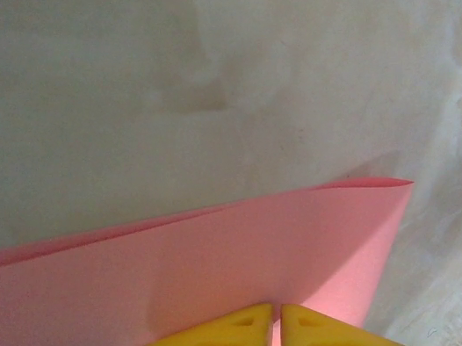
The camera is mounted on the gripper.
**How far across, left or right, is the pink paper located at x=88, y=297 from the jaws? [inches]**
Roughly 1.2 in left.

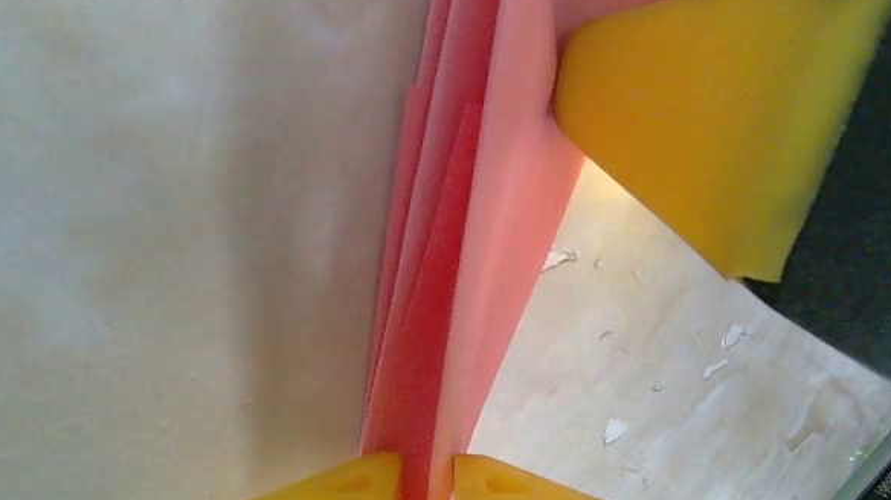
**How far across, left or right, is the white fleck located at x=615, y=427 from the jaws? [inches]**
Roughly 1.7 in right.

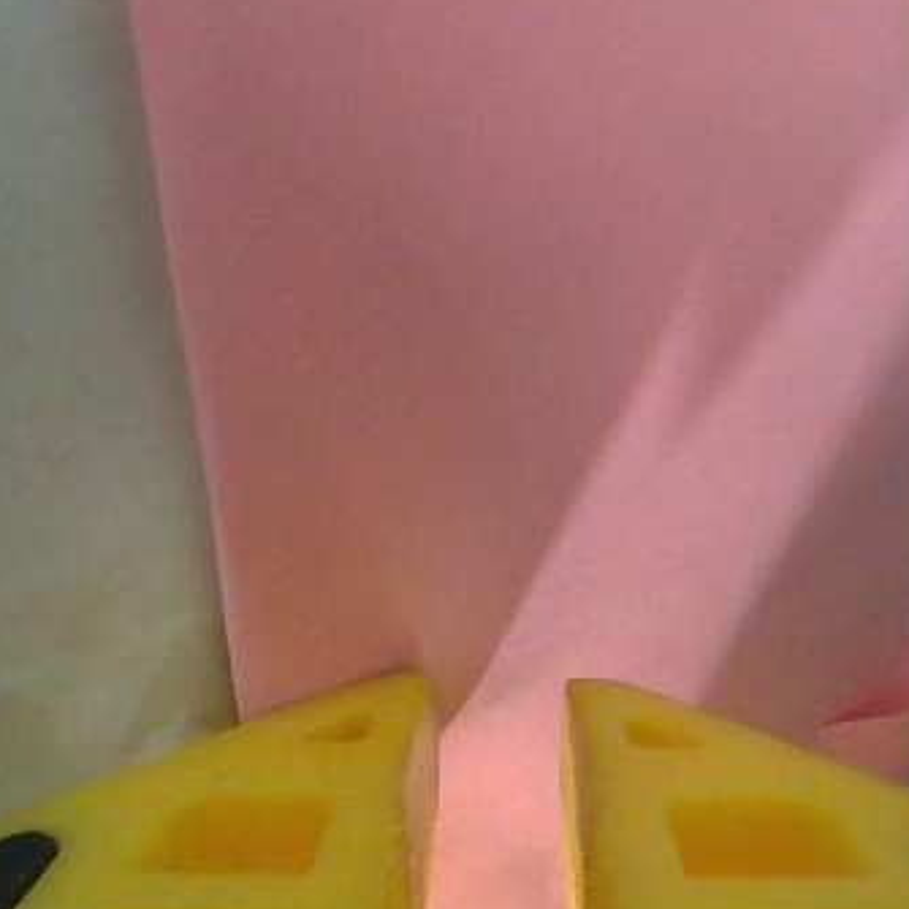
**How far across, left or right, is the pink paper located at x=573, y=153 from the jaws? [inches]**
Roughly 0.2 in right.

